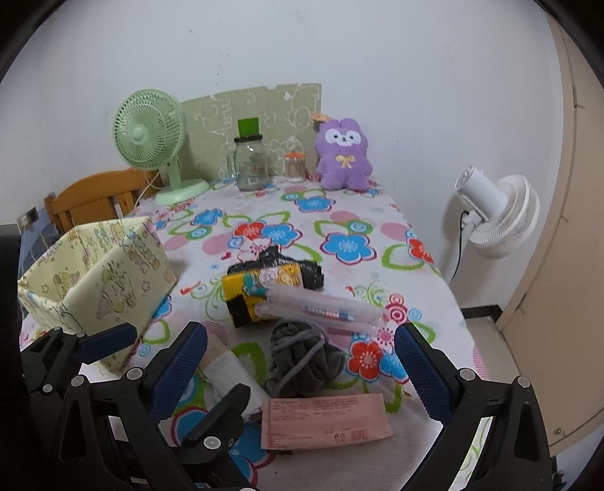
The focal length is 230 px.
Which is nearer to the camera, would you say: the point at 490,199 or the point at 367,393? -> the point at 367,393
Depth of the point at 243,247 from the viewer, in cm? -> around 33.8 cm
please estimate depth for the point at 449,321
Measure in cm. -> around 20.4 cm
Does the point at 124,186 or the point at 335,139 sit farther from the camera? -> the point at 124,186
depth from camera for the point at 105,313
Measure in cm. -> around 15.0 cm
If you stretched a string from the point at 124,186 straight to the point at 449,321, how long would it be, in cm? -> around 99.0 cm
